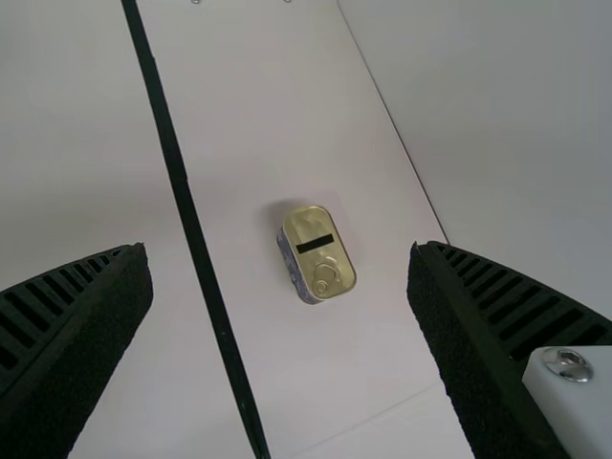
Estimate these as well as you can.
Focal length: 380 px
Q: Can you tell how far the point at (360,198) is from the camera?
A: The depth is 490 mm.
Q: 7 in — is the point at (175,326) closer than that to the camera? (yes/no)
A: No.
